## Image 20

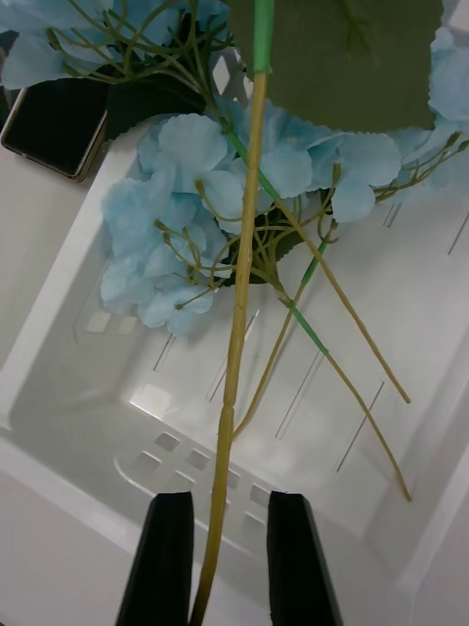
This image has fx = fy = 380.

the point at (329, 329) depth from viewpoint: 28 cm
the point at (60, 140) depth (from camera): 32 cm
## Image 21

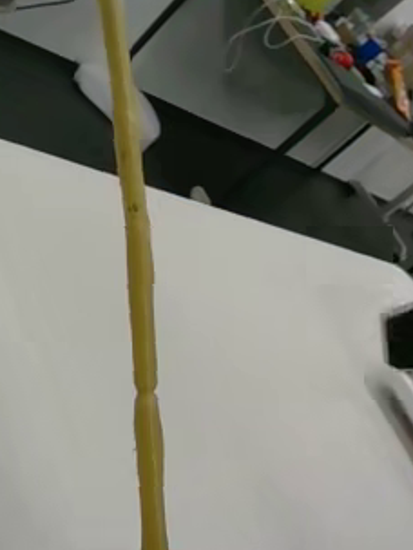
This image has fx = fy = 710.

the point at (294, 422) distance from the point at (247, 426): 8 cm
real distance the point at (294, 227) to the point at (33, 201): 268 cm
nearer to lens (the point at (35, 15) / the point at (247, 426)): The point at (247, 426)
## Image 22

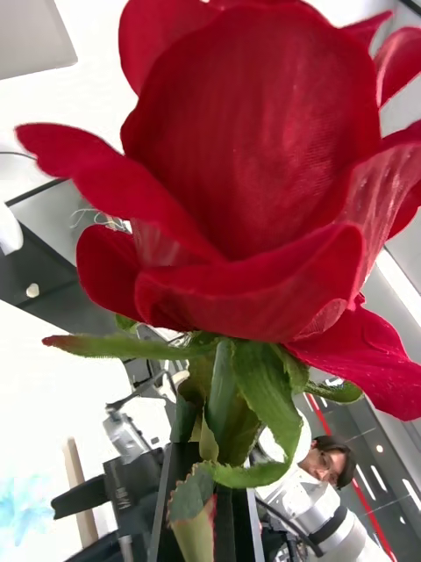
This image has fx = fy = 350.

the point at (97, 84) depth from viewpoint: 180 cm
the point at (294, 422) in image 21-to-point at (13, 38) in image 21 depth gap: 166 cm
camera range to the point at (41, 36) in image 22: 111 cm
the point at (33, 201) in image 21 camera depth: 58 cm
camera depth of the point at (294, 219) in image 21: 327 cm
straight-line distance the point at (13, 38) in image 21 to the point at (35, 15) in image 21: 13 cm
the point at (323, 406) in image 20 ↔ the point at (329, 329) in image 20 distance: 6 cm
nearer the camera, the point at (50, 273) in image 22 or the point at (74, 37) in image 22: The point at (74, 37) in image 22
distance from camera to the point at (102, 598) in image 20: 31 cm
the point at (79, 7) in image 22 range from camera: 149 cm
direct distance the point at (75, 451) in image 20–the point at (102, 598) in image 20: 18 cm
